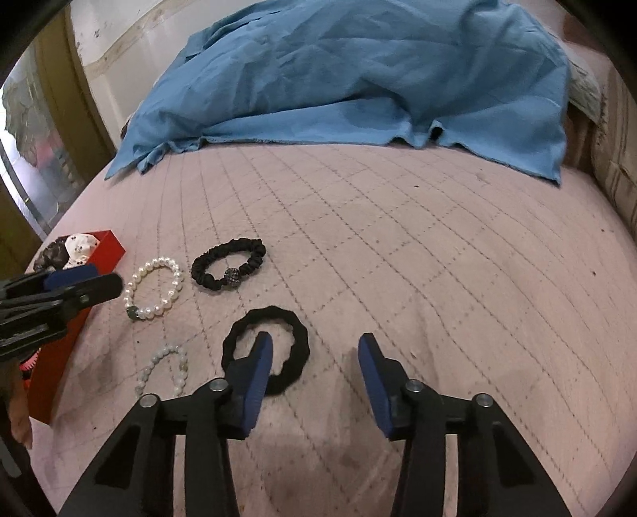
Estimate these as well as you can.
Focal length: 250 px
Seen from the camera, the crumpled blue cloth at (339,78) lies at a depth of 277 mm.
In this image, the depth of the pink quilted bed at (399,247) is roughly 172 mm.
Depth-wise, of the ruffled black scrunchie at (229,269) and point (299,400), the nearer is point (299,400).
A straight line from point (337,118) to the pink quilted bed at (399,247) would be 262 mm long.
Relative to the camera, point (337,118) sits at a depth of 316 mm.
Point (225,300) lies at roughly 166 mm from the camera.
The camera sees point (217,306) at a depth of 164 mm.
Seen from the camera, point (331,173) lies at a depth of 248 mm.
